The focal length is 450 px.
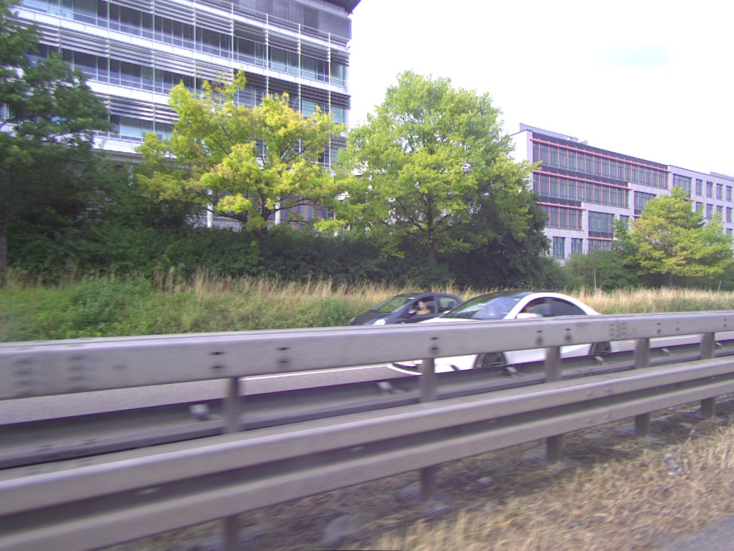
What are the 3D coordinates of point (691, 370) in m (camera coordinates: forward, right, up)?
(4.16, 2.96, -0.83)

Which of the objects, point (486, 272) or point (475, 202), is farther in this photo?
point (486, 272)

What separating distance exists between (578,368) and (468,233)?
987 inches

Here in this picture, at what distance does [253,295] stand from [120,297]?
13.4ft

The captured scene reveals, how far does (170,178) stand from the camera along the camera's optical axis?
20242mm

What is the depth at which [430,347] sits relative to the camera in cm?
296

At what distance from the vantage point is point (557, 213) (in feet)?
176

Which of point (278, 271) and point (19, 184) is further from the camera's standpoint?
point (278, 271)

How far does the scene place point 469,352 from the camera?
304cm

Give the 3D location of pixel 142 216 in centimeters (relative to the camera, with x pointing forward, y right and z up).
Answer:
(2349, -1173, 294)

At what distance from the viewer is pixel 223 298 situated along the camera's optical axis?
16.1 metres

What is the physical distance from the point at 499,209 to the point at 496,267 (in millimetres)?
7092

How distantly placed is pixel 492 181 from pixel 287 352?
57.3 ft

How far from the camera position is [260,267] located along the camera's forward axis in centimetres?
2093

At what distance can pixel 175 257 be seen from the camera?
20.3m

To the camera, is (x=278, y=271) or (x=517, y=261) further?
(x=517, y=261)

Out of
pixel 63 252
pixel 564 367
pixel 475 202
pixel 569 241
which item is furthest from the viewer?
pixel 569 241

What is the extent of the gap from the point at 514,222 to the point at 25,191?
25.9 m

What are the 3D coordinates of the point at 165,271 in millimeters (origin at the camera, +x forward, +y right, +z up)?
(19870, -8928, 163)

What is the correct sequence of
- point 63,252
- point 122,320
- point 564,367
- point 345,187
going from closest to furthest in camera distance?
1. point 564,367
2. point 122,320
3. point 63,252
4. point 345,187

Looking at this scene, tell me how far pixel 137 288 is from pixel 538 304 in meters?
12.6

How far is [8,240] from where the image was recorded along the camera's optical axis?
58.9 feet

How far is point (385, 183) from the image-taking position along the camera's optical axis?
2277cm
